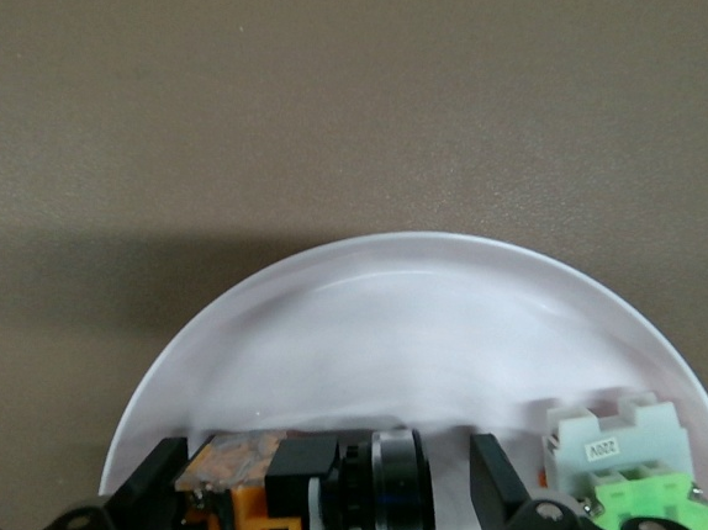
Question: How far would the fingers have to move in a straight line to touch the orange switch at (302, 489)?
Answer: The orange switch at (302, 489) is 0.045 metres away.

